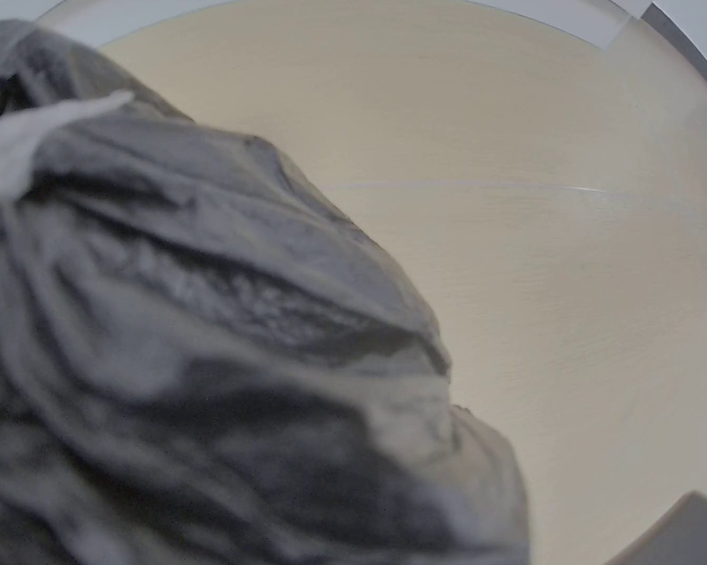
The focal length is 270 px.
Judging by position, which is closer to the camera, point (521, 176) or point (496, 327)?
point (496, 327)

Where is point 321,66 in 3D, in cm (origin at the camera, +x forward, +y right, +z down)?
(18.0, -2.0, -17.1)

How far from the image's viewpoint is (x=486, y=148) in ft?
0.59

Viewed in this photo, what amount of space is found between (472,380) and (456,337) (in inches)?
1.08

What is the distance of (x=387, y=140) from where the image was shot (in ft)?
0.56

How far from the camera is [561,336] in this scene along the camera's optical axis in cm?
16.3

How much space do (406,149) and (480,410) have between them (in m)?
0.17

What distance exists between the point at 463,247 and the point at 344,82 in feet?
0.49

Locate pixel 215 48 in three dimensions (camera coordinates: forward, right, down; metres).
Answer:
(0.176, -0.114, -0.212)

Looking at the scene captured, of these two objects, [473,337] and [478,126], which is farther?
[478,126]

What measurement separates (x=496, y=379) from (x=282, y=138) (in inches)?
8.05

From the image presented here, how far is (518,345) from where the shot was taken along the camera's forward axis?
15.7cm

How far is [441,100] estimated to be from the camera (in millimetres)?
185

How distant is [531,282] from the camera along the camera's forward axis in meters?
0.17

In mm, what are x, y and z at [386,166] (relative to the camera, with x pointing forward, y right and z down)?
(168, 23, -74)

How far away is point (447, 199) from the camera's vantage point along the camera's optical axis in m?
0.17

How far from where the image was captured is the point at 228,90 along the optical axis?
0.552 feet

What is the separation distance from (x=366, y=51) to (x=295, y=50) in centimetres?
6.0

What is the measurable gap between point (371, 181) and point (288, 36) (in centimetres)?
16.6

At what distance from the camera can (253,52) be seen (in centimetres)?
17.8

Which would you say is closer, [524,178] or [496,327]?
[496,327]
